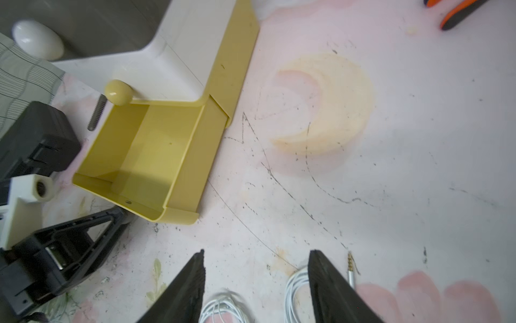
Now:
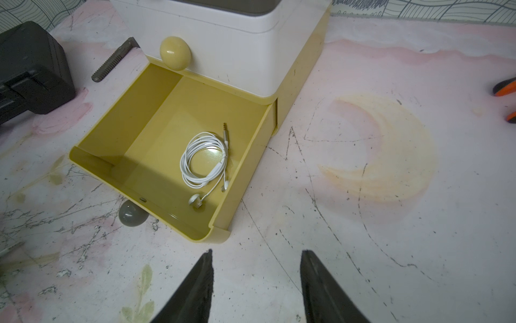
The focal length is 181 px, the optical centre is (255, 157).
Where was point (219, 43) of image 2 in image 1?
[139, 74]
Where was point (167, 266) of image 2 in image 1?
[169, 256]
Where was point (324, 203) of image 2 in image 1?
[277, 169]
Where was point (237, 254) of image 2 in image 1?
[216, 232]
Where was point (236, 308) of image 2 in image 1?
[222, 272]
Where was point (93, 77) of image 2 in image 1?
[89, 128]
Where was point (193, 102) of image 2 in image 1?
[163, 120]
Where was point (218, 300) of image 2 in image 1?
[208, 270]
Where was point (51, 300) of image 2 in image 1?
[101, 299]
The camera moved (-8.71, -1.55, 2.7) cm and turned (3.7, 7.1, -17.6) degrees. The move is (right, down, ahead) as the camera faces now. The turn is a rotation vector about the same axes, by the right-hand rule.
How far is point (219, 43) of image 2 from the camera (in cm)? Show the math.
Match in image 1: (139, 74)
Lens distortion: small, but non-square pixels can throw off triangulation
Estimated depth ≈ 15.7 cm
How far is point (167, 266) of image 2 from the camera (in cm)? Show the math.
Match in image 1: (169, 256)
Lens distortion: small, but non-square pixels can throw off triangulation
Estimated depth ≈ 19.9 cm
